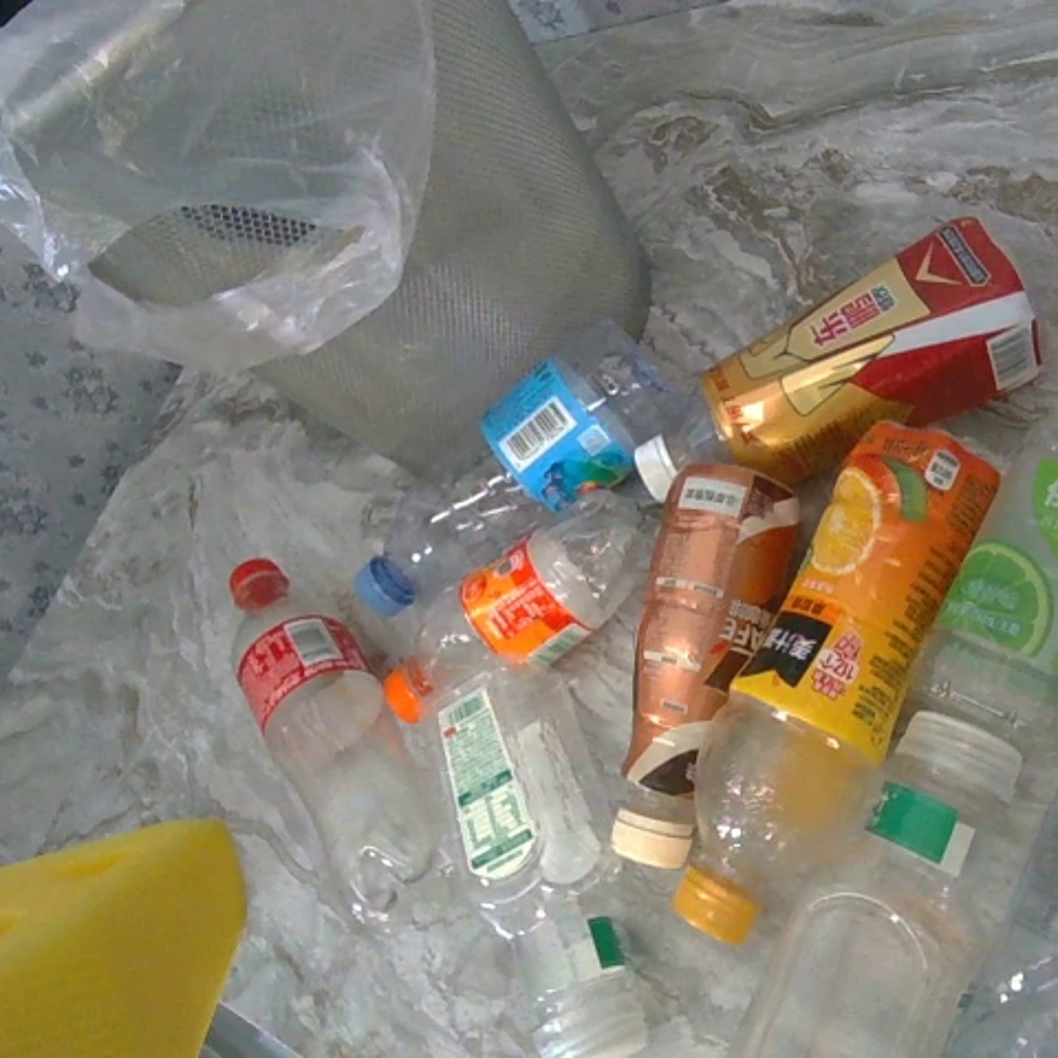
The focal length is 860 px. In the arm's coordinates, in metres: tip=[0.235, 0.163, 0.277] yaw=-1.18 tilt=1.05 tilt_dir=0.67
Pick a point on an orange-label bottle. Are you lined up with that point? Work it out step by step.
Orange-label bottle: at (840, 629)
Spot straight below the gripper: (983, 974)
Gap right in the image ≈ -0.024 m
Gap up in the image ≈ 0.112 m
Image right, in the arm's axes = (cos(yaw), sin(yaw)) = (cos(-1.18), sin(-1.18)) = (0.381, -0.925)
Image up, in the arm's axes = (-sin(yaw), cos(yaw)) = (0.925, 0.381)
Move = gap right × image right + gap up × image up = -0.024 × (0.381, -0.925) + 0.112 × (0.925, 0.381) = (0.094, 0.065) m
New position = tip + move = (0.235, 0.163) + (0.094, 0.065) = (0.329, 0.228) m
Distance to move = √(0.094² + 0.065²) = 0.114 m
Lined up (within 0.02 m)? 0.114 ≥ 0.02, so no
